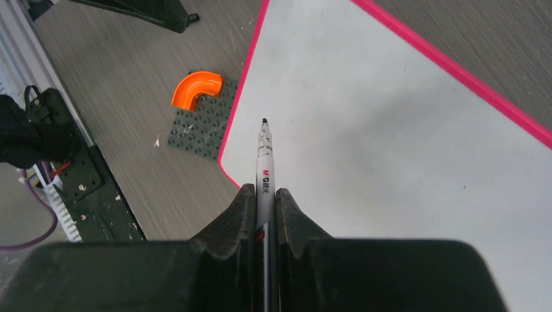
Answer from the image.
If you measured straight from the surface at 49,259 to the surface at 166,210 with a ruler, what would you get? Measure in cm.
45.7 cm
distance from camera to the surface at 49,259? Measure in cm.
3.3 cm
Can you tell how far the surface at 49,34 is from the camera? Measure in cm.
50.3 cm
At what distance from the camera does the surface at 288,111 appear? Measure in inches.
10.5 in
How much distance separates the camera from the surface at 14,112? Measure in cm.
38.4 cm
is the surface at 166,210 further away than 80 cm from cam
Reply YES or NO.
NO
